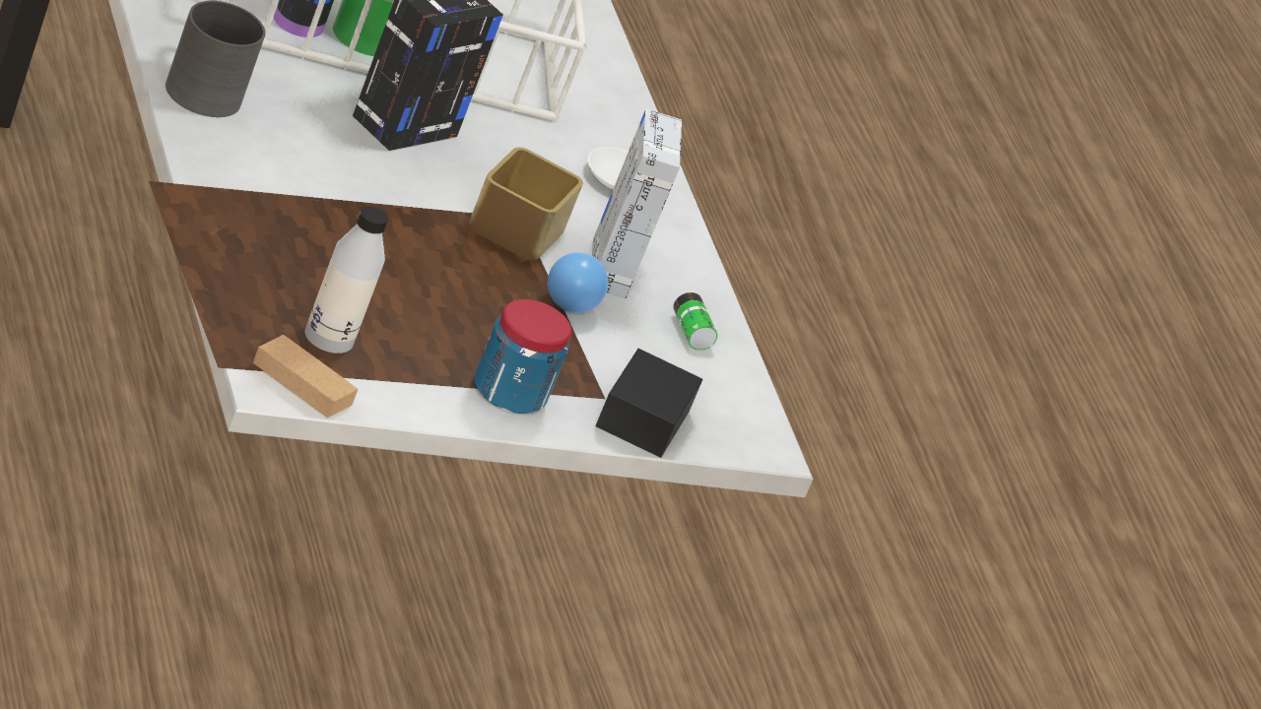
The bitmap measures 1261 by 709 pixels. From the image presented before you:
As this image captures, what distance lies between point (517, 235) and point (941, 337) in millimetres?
2075

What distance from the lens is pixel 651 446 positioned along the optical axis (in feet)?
16.058

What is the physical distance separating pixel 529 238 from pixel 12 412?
1292mm

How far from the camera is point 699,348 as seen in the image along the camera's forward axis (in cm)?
508.6

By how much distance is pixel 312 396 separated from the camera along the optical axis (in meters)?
4.757

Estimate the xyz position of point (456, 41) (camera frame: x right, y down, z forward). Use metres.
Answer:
(-0.191, -0.344, 5.157)

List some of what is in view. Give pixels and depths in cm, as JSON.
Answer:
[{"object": "mug", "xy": [215, 58], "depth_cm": 509.4}, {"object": "bin", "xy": [525, 203], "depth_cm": 508.7}]

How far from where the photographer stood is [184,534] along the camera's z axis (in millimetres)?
6083

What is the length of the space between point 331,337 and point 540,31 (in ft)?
2.636

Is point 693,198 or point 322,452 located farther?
point 322,452

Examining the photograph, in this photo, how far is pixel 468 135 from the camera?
528.6 centimetres

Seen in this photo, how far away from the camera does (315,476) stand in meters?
6.280

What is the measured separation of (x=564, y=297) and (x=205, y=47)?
0.480m

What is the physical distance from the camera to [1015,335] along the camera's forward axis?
7.171 metres

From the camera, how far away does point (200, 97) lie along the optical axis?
5.122m

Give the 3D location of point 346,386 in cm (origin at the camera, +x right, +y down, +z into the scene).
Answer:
(-28.9, 3.3, 477.1)

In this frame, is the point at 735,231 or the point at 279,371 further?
the point at 735,231

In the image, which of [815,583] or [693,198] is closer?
[693,198]
